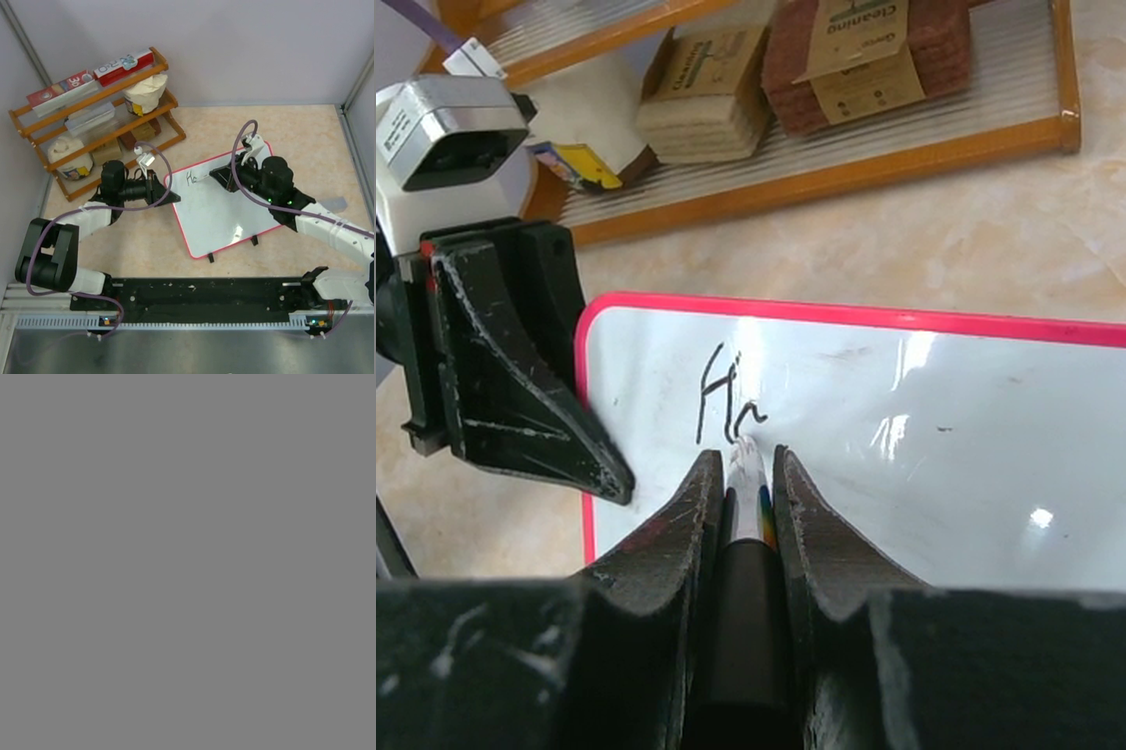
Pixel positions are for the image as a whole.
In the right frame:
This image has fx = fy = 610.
Query: What's the depth to the spot at pixel (x=1050, y=95) (millimetres)?
Result: The distance between the camera and the spot at pixel (x=1050, y=95) comes out to 418 millimeters.
Query: Tell me the distance from the viewpoint to the spot at pixel (x=565, y=209). In millimetres, please.
Result: The spot at pixel (x=565, y=209) is at a depth of 629 millimeters.
Query: How long would a straight line from the spot at pixel (x=817, y=402) to the spot at pixel (x=1048, y=124) be (millimetres)?
Result: The distance from the spot at pixel (x=817, y=402) to the spot at pixel (x=1048, y=124) is 304 millimeters.
